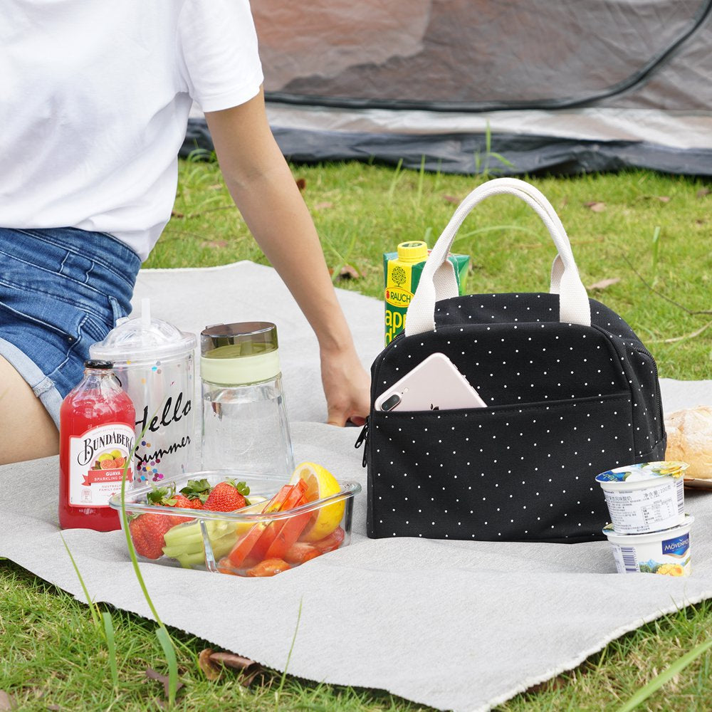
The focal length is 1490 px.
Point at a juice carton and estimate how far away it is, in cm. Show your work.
Pixel: (409, 280)
Opposite edges: (386, 344), (429, 250)
Span in the image = sqrt((429 - 386)^2 + (344 - 250)^2) = 103 px
Real span ≈ 10.5 cm
Distance = focal length * real span / span in the image = 1490 * 10.5 / 103 = 151.9 cm
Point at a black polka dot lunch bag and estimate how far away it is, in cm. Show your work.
Pixel: (519, 411)
Opposite edges: (433, 537), (570, 246)
Span in the image = sqrt((570 - 433)^2 + (537 - 246)^2) = 322 px
Real span ≈ 27.1 cm
Distance = focal length * real span / span in the image = 1490 * 27.1 / 322 = 125.4 cm
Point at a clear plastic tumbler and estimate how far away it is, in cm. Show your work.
Pixel: (244, 401)
Opposite edges: (234, 324), (254, 473)
Span in the image = sqrt((254 - 234)^2 + (473 - 324)^2) = 150 px
Real span ≈ 13.6 cm
Distance = focal length * real span / span in the image = 1490 * 13.6 / 150 = 135.1 cm
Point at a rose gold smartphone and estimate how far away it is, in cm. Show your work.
Pixel: (431, 389)
Opposite edges: (377, 399), (470, 386)
Span in the image = sqrt((470 - 377)^2 + (399 - 386)^2) = 94 px
Real span ≈ 8.0 cm
Distance = focal length * real span / span in the image = 1490 * 8.0 / 94 = 126.8 cm
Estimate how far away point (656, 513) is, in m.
1.17
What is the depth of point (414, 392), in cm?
126.2
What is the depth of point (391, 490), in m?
1.27
